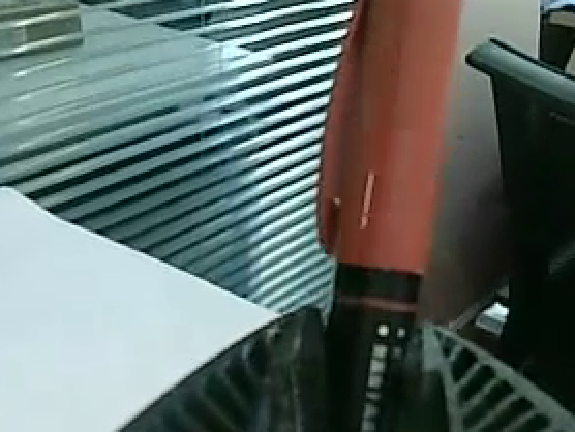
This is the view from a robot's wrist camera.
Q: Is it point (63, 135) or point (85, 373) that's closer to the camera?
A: point (85, 373)
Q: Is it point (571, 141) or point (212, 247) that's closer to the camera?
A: point (571, 141)
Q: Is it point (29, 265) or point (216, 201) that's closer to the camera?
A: point (29, 265)
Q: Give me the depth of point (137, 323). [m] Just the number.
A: 0.662
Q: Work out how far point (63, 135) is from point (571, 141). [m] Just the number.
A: 0.527
